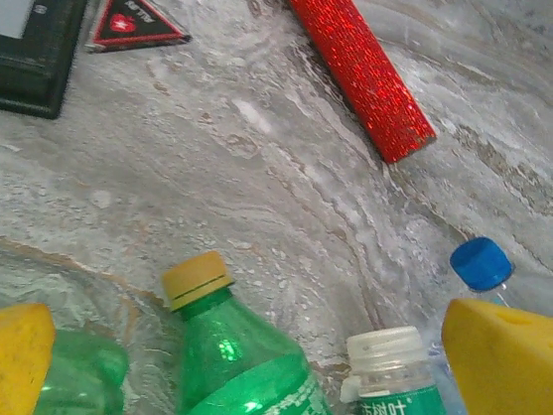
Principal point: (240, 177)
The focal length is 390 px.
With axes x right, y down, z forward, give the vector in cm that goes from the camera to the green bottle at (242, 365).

[0.1, 7.4, 15.3]

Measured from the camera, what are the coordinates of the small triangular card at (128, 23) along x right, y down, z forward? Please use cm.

[-7.2, -9.9, 25.0]

